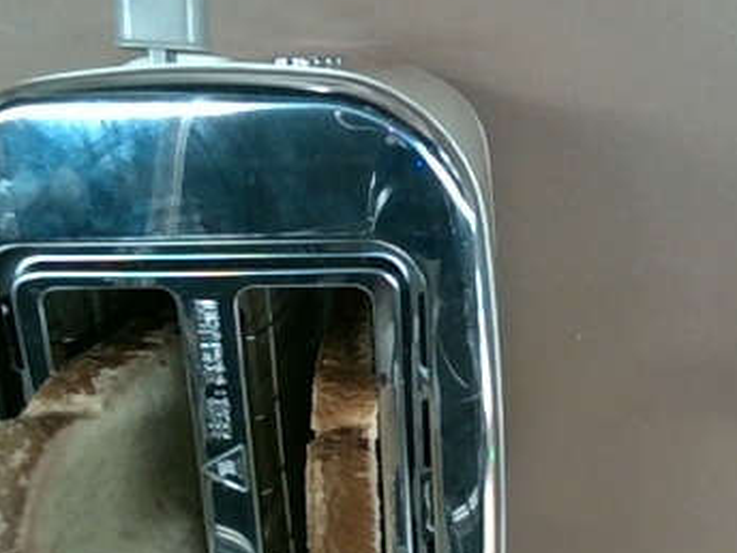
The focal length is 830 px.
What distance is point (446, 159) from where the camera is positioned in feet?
0.70

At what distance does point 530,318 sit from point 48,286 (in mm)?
239

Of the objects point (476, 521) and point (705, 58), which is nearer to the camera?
point (476, 521)

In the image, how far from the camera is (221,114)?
0.22 m

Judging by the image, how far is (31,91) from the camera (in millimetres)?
227

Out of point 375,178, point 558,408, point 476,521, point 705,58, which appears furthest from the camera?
point 558,408

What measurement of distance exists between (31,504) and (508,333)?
0.26m

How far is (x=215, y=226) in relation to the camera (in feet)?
0.73

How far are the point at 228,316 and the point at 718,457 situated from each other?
300mm

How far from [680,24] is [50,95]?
269 millimetres

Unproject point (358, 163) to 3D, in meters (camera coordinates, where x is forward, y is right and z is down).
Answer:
(0.215, -0.002, -0.028)

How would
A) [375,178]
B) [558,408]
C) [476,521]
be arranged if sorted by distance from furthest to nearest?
[558,408] > [476,521] > [375,178]

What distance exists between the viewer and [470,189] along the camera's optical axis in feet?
0.72

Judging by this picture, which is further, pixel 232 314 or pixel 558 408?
pixel 558 408

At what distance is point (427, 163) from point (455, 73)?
183 millimetres

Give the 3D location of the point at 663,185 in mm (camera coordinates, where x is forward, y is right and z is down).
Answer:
(382, 141, -44)

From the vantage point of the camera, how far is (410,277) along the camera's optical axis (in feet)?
0.73

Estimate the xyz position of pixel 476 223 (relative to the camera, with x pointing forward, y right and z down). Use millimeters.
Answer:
(219, 29, -14)

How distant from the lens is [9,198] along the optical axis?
0.23m

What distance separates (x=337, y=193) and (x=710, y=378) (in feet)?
0.89

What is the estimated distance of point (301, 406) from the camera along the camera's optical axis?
25.8 cm

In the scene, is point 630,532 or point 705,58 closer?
point 705,58

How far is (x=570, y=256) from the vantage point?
397 millimetres
